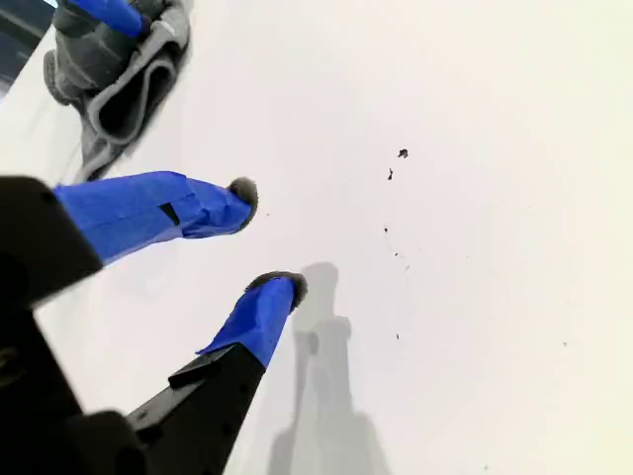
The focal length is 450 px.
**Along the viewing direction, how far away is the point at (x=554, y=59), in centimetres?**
13.3 cm

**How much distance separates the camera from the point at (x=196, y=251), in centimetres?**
22.0 cm

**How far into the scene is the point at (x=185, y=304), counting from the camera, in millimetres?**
212 mm

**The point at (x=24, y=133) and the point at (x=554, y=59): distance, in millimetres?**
622 mm

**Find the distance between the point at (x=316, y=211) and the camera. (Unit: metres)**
0.176 m

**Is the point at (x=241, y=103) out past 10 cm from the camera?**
Yes

